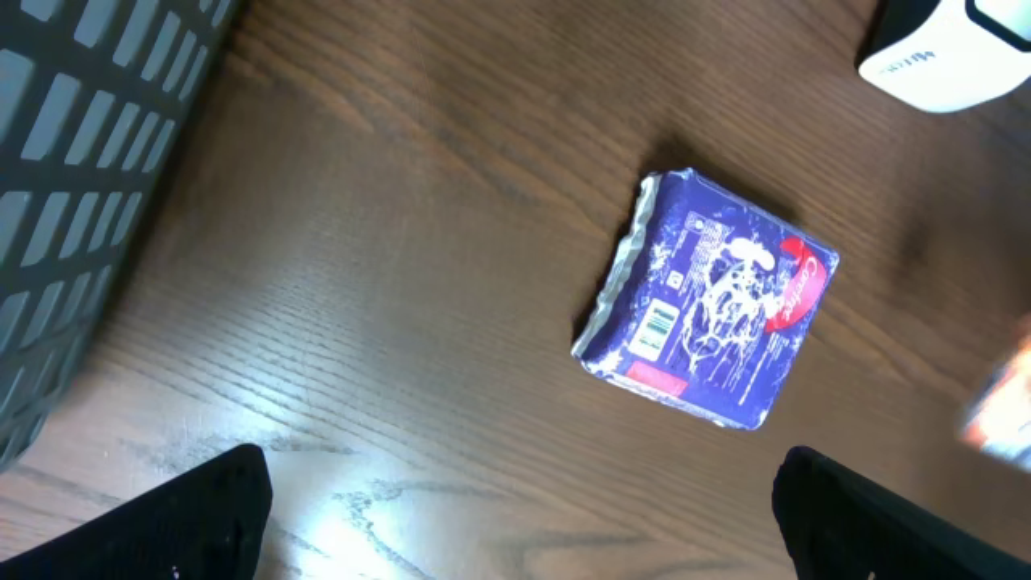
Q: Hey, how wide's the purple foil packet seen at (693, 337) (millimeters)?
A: approx. 125 mm
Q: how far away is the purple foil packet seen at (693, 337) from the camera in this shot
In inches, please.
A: approx. 11.9 in
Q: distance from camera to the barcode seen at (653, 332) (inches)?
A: approx. 11.7 in
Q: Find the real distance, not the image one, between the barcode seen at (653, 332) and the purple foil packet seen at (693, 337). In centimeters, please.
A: approx. 2.6 cm
